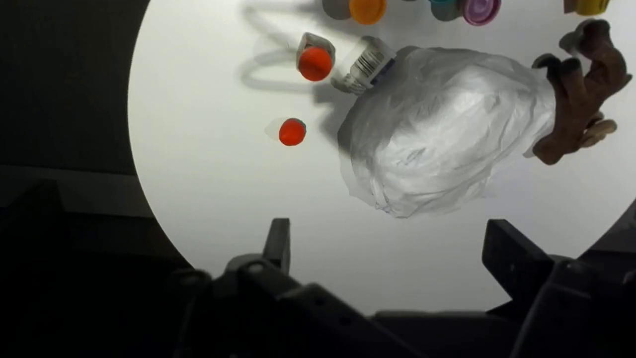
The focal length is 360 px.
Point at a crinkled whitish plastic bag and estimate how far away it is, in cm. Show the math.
Position in the image: (455, 113)
Edges: (369, 192), (512, 60)
Span in the image = √((512 − 369)² + (192 − 60)²) = 195 px
Actual span ≈ 33.1 cm
Distance from the camera = focal length × actual span ÷ span in the image = 360 × 33.1 ÷ 195 = 61.1 cm
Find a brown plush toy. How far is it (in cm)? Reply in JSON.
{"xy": [582, 92], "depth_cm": 60.1}
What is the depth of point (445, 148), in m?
0.661
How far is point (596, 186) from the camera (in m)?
0.740
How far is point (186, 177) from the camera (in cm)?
68.3
